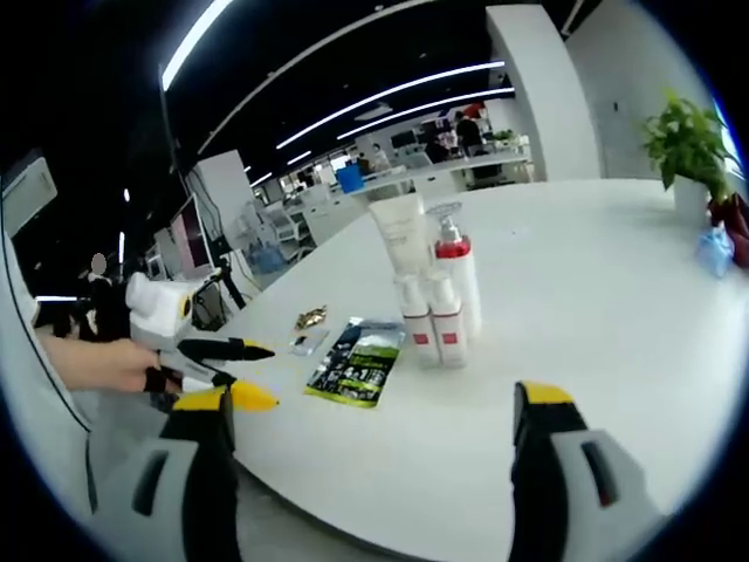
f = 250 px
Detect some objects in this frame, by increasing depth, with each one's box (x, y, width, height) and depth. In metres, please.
- small white bottle: [430, 270, 38, 99], 0.218 m
- small white bottle: [396, 274, 44, 92], 0.230 m
- white squeeze tube: [369, 193, 61, 81], 0.250 m
- gold wrapped candy: [295, 306, 32, 24], 0.471 m
- computer monitor: [171, 197, 43, 82], 0.628 m
- blue bin: [336, 164, 28, 29], 2.835 m
- office chair: [264, 204, 51, 59], 3.502 m
- blue plastic bag: [248, 242, 39, 32], 3.553 m
- computer monitor: [421, 119, 18, 18], 4.088 m
- computer monitor: [391, 130, 26, 20], 4.721 m

